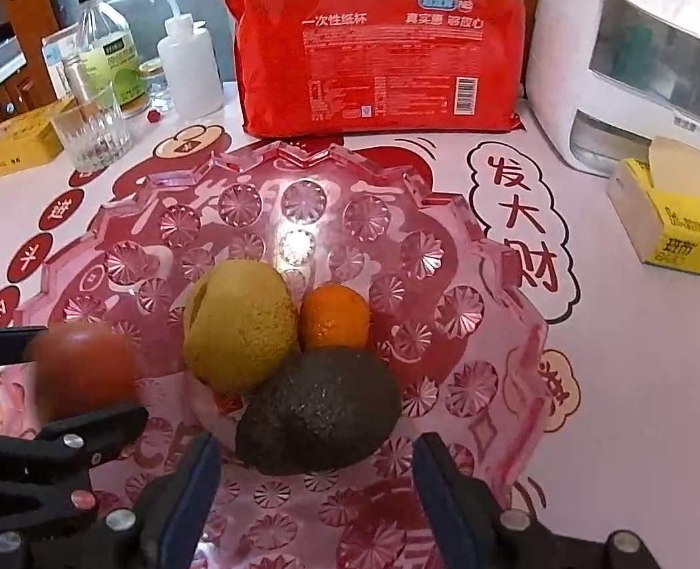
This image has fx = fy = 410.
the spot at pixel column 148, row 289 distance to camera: 23.9 cm
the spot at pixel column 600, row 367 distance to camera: 23.4 cm
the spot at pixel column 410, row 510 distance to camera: 14.7 cm
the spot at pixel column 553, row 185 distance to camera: 35.3 cm
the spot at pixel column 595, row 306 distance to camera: 26.5 cm
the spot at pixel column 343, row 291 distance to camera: 21.2 cm
